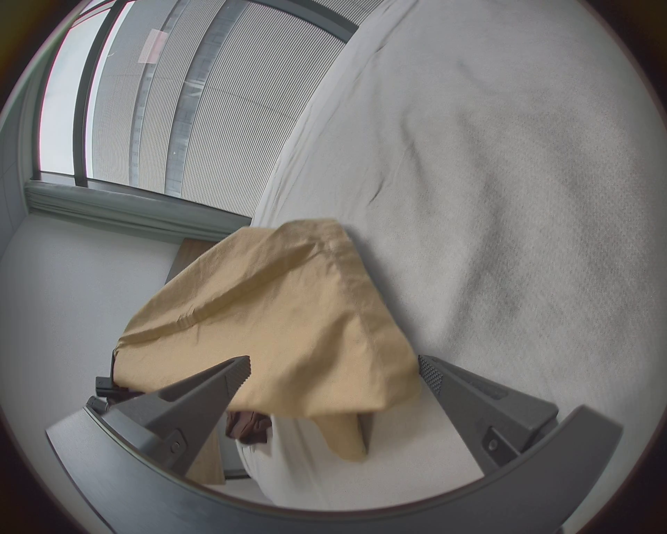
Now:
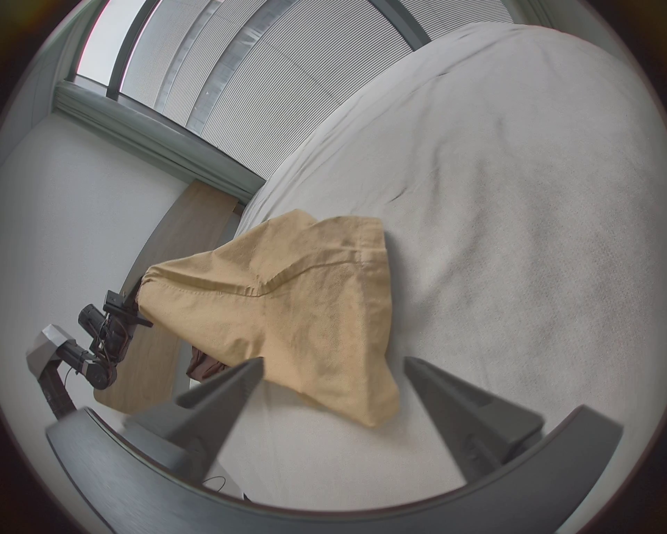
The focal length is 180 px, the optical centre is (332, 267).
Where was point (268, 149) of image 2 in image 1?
[245, 188]
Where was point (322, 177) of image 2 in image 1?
[296, 199]
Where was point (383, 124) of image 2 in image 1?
[338, 122]
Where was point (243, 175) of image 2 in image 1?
[231, 220]
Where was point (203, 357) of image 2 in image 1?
[237, 417]
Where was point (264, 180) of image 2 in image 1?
[251, 219]
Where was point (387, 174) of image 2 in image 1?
[357, 172]
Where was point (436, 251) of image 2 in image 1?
[448, 249]
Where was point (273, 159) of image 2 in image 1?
[256, 196]
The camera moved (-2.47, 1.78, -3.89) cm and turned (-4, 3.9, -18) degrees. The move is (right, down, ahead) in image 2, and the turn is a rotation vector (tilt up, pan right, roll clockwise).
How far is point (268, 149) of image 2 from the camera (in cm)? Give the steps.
Same point in image 1: (245, 188)
Lens distortion: too large to triangulate
Estimated depth: about 108.2 cm
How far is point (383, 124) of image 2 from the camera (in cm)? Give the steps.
Same point in image 1: (338, 122)
Lens distortion: too large to triangulate
Estimated depth: about 31.2 cm
